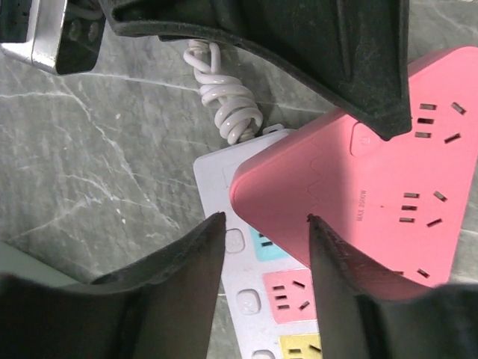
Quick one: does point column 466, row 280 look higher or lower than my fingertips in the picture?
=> Point column 466, row 280 is lower in the picture.
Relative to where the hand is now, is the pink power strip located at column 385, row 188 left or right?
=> Right for the pink power strip located at column 385, row 188.
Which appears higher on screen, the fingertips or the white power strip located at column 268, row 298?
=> In the image, the fingertips appear higher than the white power strip located at column 268, row 298.
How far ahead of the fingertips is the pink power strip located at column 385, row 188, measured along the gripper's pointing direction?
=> Around 1.5 cm to go.
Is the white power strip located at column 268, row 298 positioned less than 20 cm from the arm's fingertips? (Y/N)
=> Y
